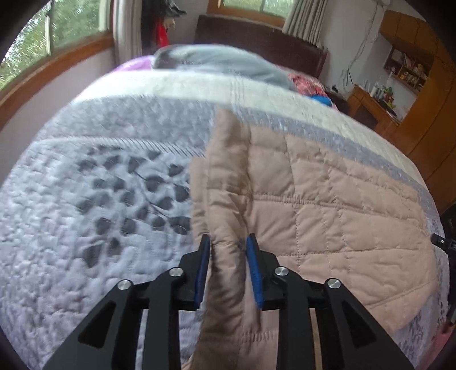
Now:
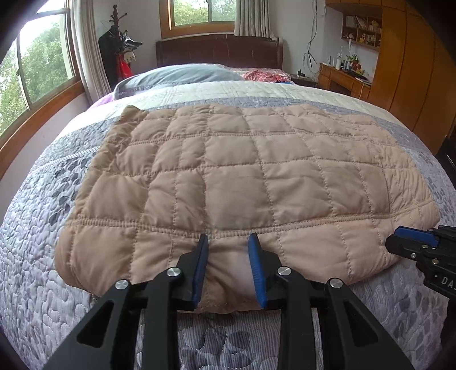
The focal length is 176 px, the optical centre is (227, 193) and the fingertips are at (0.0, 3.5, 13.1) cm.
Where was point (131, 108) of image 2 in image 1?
[233, 118]
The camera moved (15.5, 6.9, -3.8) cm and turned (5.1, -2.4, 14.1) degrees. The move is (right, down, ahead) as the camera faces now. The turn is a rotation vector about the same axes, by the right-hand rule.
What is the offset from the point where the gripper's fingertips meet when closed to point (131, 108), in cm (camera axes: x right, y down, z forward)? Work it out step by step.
Match in image 1: (233, 118)
Lens distortion: too large to triangulate
Estimated depth ≈ 23.4 cm
Right of the camera ≈ -15.8 cm
Down from the camera ≈ -14.1 cm
Offset = (right, down, depth) - fingertips = (-15.8, -14.1, 23.4) - (0.0, 3.5, 13.1) = (-15.8, -17.6, 10.3) cm
Between the fingers? no
